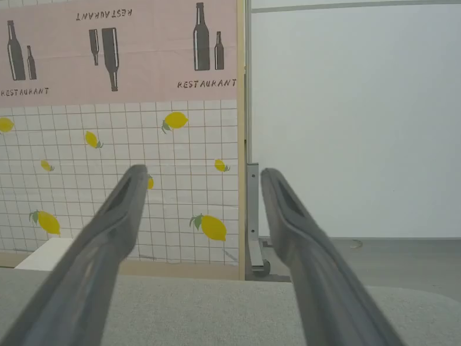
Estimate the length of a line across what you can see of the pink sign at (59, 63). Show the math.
Physical size ≈ 30.7 cm
Opposite edges: (57, 3), (61, 104)
Size in the image = √((61 − 57)² + (104 − 3)²) = 101 px
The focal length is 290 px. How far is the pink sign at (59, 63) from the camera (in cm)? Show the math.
Depth = focal length × physical size ÷ size in the image = 290 × 30.7 ÷ 101 = 88.1 cm
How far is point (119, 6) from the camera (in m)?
0.848
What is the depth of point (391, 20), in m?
0.914
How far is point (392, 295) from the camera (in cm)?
41.4
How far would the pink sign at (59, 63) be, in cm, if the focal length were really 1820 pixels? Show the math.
Depth = focal length × physical size ÷ size in the image = 1820 × 30.7 ÷ 101 = 553.2 cm
